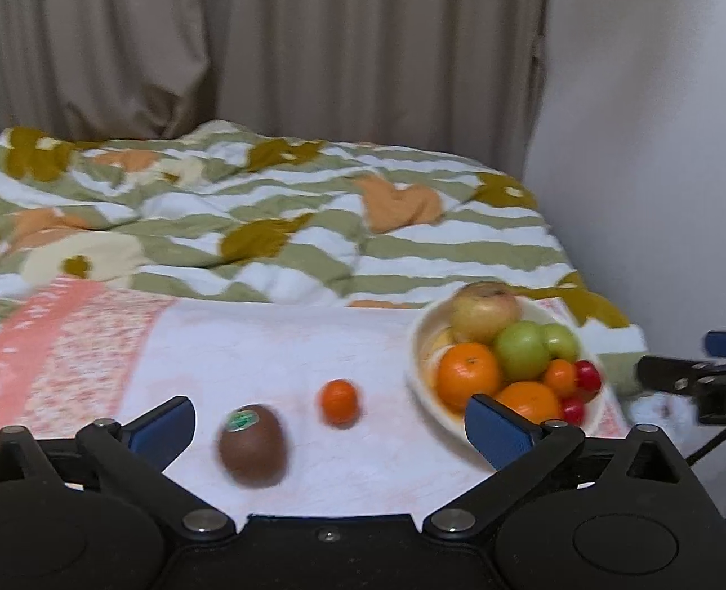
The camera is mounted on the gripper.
What's the depth to the kiwi at column 253, row 444?
A: 39 cm
B: 28 cm
-> B
Of the spot at column 396, row 62 and the bowl at column 416, row 356, which one is farther from the camera?
A: the bowl at column 416, row 356
B: the spot at column 396, row 62
-> B
Work out how far the spot at column 166, row 160 is from the bowl at column 416, row 356.
A: 194 cm
B: 101 cm
C: 53 cm
D: 373 cm
-> B
